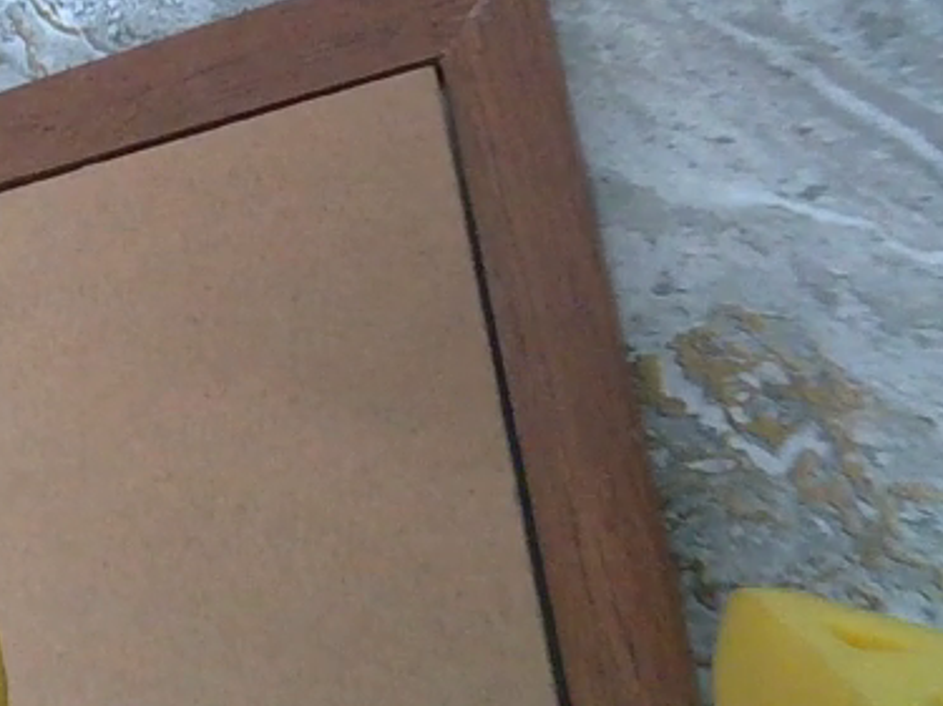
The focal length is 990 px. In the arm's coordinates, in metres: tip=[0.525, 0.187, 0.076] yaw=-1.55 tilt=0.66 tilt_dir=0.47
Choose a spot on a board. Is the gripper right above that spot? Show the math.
Board: pixel (119, 471)
Spot straight below the gripper: (466, 568)
Offset right in the image ≈ -0.055 m
Offset up in the image ≈ 0.013 m
Image right, in the arm's axes = (cos(yaw), sin(yaw)) = (cos(-1.55), sin(-1.55)) = (0.021, -1.000)
Image up, in the arm's axes = (-sin(yaw), cos(yaw)) = (1.000, 0.021)
Move = offset right * image right + offset up * image up = -0.055 * (0.021, -1.000) + 0.013 * (1.000, 0.021) = (0.012, 0.055) m
Goal = tip + move = (0.525, 0.187) + (0.012, 0.055) = (0.537, 0.242) m
Distance to move = sqrt(0.012^2 + 0.055^2) = 0.056 m
Lined up (within 0.02 m)? 0.056 >= 0.02, so no
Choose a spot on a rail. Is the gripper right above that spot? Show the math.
Rail: pixel (572, 398)
Spot straight below the gripper: (466, 568)
Offset right in the image ≈ 0.016 m
Offset up in the image ≈ 0.023 m
Image right, in the arm's axes = (cos(yaw), sin(yaw)) = (cos(-1.55), sin(-1.55)) = (0.021, -1.000)
Image up, in the arm's axes = (-sin(yaw), cos(yaw)) = (1.000, 0.021)
Move = offset right * image right + offset up * image up = 0.016 * (0.021, -1.000) + 0.023 * (1.000, 0.021) = (0.023, -0.016) m
Goal = tip + move = (0.525, 0.187) + (0.023, -0.016) = (0.548, 0.171) m
Distance to move = sqrt(0.023^2 + (-0.016)^2) = 0.028 m
Lined up (within 0.02 m)? 0.028 >= 0.02, so no
